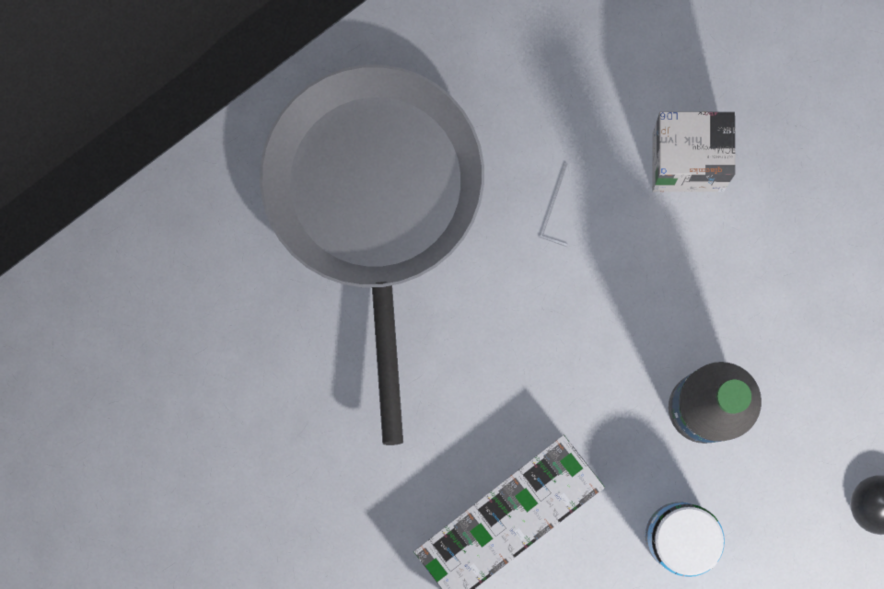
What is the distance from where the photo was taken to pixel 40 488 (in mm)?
1941

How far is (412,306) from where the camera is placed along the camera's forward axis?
1939 mm

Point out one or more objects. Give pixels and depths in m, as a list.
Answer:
- bottle (715, 403): 1.650 m
- box (693, 152): 1.819 m

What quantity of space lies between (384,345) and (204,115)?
502 millimetres

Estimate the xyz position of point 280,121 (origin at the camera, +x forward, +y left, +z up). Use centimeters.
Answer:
(192.2, 17.3, 18.6)

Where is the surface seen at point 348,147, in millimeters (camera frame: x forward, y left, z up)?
(1955, 102, 160)

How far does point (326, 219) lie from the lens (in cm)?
194.9

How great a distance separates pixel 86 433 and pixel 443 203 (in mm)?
459

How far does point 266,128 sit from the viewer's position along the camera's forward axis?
77.41 inches

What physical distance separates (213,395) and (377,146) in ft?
1.06

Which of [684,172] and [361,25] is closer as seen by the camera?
[684,172]

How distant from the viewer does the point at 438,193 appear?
1945mm

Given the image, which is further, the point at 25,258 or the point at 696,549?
the point at 25,258

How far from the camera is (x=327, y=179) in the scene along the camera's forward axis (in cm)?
195.3

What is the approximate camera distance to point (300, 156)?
1.96m

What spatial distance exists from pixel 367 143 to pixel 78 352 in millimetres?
388

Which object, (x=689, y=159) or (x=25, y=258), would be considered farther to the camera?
(x=25, y=258)

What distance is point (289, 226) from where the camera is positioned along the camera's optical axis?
193.1 cm
